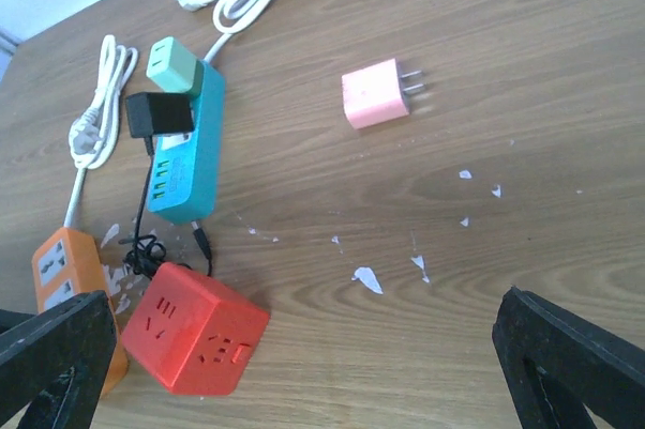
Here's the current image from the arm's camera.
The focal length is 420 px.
Does a band rising from the image's bottom edge touch the plug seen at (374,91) before it touches the orange power strip seen at (68,267)?
no
Judging by the camera image, is 'the gripper is not to the right of the plug' false or true?
true
A tight bounding box around the orange power strip seen at (68,267) must grow to also include the teal power strip seen at (181,196). Which side edge has to be pushed outward, the left or right one?
right
Measuring the gap starting at the orange power strip seen at (68,267) and ending at the gripper, which direction would the ruler point, from the camera's view, right or left?
right
From the camera's view, which side of the gripper, right or left, is the same side the teal power strip seen at (181,196) is on?
left
